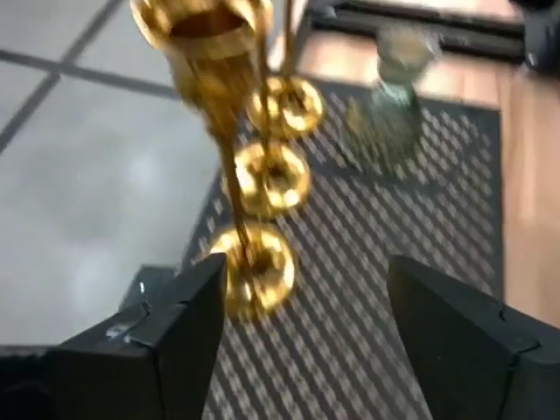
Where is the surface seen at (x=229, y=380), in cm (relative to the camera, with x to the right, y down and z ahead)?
(-3.0, 10.1, 22.2)

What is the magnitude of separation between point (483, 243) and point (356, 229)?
0.289ft

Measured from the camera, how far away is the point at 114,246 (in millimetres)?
1332

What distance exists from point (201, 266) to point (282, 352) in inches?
6.06

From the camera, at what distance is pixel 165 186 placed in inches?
57.06

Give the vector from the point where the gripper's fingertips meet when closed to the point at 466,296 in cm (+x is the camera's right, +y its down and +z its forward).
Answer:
(3.0, -0.2, -3.1)

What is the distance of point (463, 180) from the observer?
0.944 ft

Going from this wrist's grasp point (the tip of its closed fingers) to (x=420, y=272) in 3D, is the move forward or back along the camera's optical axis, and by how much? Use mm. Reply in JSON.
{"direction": "back", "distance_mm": 18}

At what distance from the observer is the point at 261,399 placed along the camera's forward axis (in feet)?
0.71

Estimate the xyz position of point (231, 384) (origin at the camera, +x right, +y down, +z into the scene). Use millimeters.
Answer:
(-29, 103, 221)

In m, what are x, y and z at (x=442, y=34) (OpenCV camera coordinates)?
(0.236, -0.255, 0.549)

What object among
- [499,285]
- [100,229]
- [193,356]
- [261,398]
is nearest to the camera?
[193,356]

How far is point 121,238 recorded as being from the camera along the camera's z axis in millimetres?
1346

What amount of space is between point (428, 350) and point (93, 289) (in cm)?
136.7

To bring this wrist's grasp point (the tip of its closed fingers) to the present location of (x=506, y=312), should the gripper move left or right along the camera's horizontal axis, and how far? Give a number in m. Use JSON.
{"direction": "right", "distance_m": 0.034}

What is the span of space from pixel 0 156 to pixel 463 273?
5.991 feet

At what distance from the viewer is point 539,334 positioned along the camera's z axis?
0.207 feet

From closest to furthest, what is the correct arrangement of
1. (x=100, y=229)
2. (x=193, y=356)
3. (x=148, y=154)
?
1. (x=193, y=356)
2. (x=100, y=229)
3. (x=148, y=154)

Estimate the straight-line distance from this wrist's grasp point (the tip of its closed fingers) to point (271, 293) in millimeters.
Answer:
138

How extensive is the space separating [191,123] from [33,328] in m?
0.95

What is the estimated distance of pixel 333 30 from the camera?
1.893 feet

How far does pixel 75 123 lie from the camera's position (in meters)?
1.61

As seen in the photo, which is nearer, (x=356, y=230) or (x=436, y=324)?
(x=436, y=324)

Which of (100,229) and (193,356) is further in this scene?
(100,229)

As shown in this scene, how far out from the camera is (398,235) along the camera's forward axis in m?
0.27

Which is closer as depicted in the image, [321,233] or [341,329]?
[341,329]
